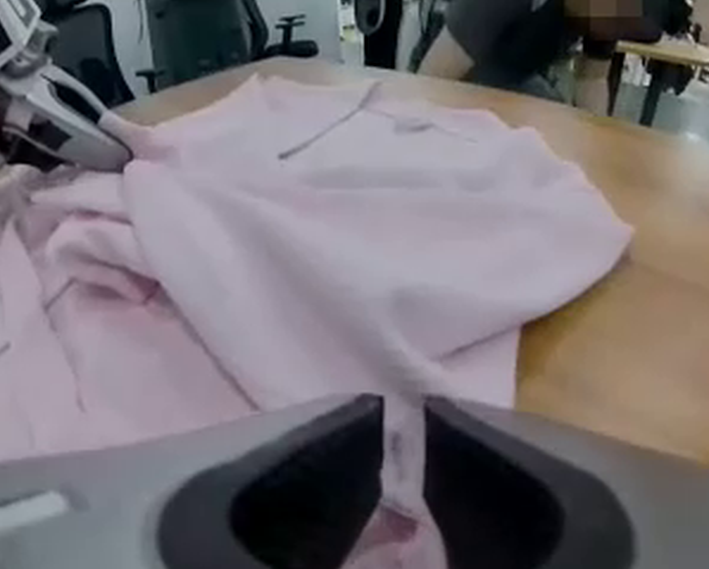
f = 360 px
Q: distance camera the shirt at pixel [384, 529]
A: 11.6 centimeters
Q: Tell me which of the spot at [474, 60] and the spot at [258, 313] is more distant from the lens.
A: the spot at [474, 60]
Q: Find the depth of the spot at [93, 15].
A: 133.1 centimeters
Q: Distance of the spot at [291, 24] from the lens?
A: 250.8 centimeters
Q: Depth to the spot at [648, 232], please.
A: 19.3 centimeters
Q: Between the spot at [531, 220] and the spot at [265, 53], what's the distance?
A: 321.5 centimeters
